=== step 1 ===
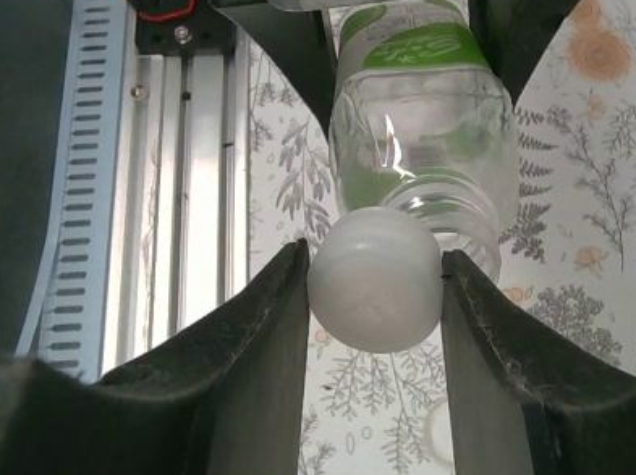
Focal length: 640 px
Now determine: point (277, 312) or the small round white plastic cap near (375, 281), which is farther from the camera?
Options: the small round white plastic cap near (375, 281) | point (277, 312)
the small round white plastic cap near (375, 281)
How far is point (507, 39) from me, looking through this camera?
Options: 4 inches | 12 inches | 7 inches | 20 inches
7 inches
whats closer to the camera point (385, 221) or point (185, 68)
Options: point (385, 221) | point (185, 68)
point (385, 221)
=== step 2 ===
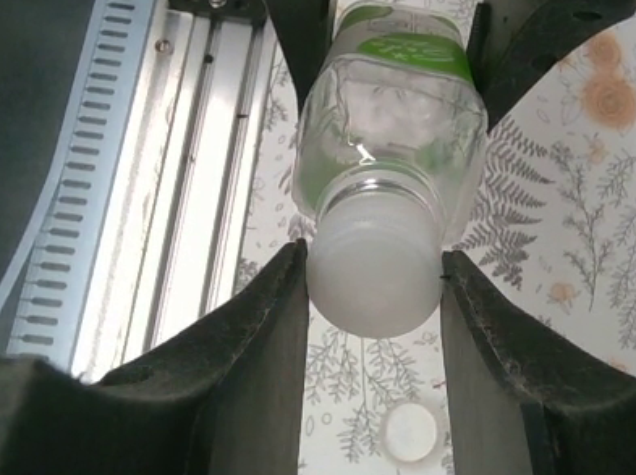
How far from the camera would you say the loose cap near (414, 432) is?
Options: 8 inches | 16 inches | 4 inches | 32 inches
16 inches
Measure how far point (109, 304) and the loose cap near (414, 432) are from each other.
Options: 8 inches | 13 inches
8 inches
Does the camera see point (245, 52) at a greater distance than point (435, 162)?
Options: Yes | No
Yes
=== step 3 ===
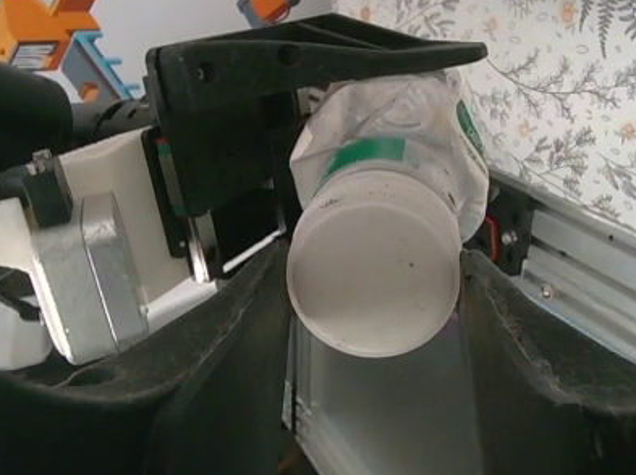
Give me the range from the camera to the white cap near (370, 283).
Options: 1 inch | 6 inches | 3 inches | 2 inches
6 inches
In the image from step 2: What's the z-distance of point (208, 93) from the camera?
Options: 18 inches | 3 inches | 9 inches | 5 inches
18 inches
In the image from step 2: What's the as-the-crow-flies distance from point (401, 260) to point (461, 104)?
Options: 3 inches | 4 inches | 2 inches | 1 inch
3 inches
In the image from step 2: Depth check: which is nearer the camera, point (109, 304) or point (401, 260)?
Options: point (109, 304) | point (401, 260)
point (401, 260)
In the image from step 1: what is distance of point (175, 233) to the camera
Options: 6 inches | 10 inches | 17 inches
17 inches
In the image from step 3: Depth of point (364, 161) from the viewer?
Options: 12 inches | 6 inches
6 inches
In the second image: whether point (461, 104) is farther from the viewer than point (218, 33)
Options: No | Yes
No
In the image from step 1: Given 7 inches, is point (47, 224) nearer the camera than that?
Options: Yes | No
No
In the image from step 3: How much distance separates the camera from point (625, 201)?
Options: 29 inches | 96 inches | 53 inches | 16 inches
16 inches
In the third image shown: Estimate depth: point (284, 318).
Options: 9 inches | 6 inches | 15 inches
6 inches
